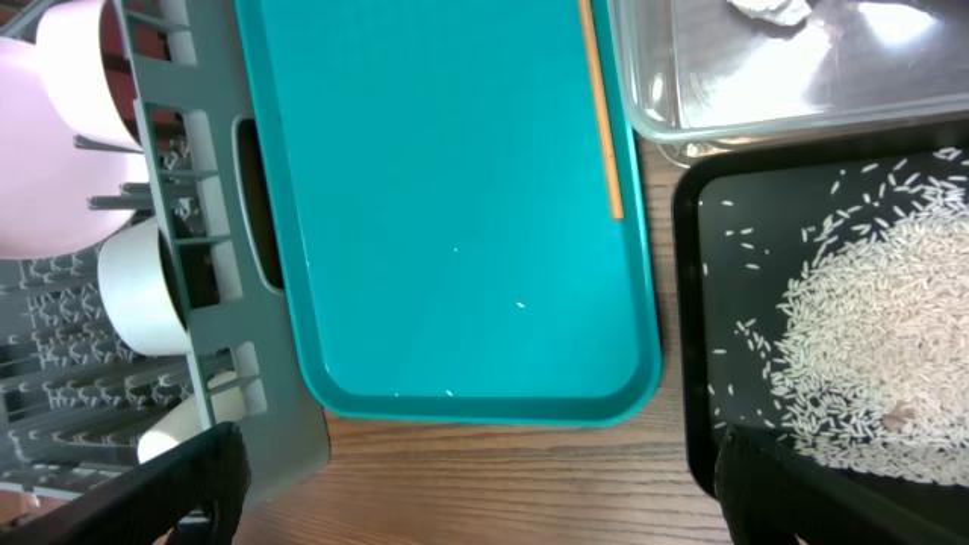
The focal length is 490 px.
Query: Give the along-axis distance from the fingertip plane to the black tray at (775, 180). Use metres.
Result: Around 0.189 metres
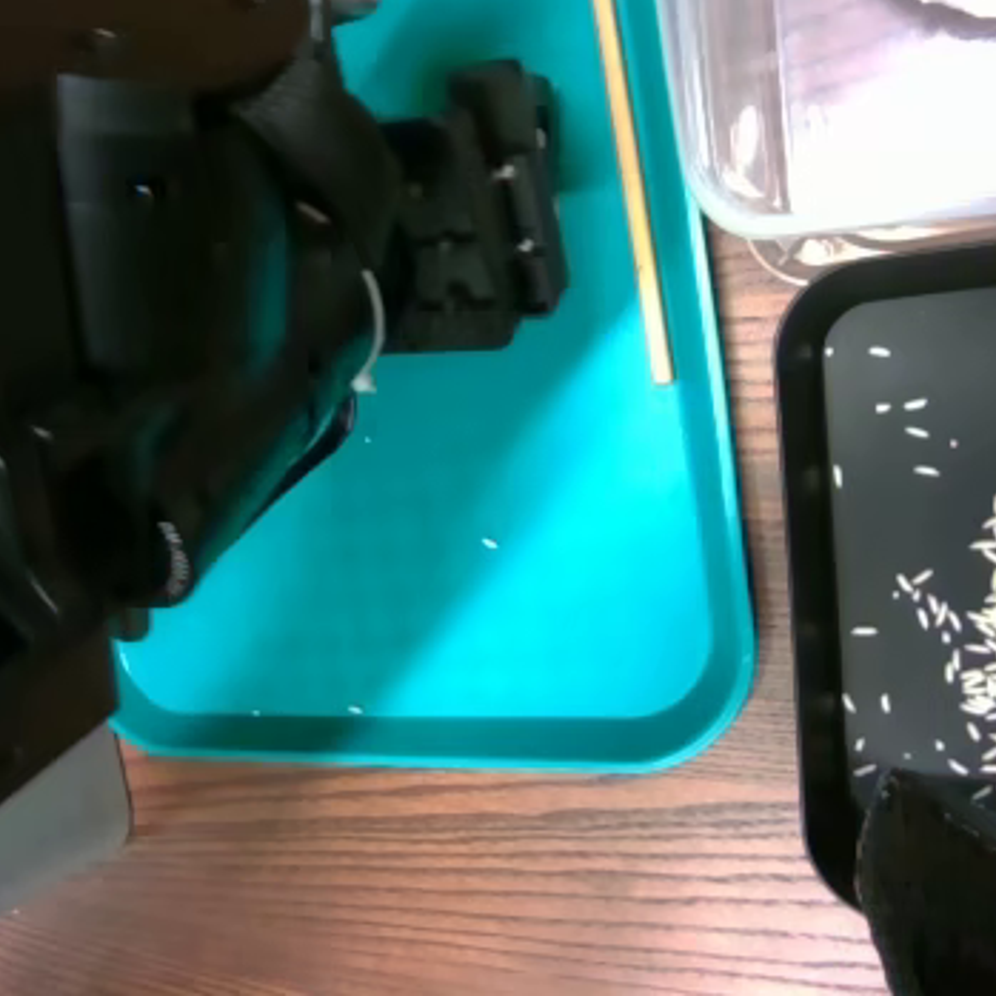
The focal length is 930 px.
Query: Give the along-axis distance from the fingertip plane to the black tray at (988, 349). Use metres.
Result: Around 0.183 metres
